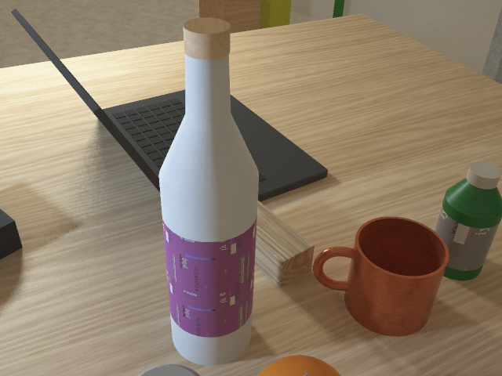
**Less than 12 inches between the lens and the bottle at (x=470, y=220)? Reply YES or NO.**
NO

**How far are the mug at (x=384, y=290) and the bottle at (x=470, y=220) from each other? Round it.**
5 inches

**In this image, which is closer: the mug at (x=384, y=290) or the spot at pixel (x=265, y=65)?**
The mug at (x=384, y=290)

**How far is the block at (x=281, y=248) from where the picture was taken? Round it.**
22 inches

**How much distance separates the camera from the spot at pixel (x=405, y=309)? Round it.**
20 inches

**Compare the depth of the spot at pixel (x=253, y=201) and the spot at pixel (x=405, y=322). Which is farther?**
The spot at pixel (x=405, y=322)

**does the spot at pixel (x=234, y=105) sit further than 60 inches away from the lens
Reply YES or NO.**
NO

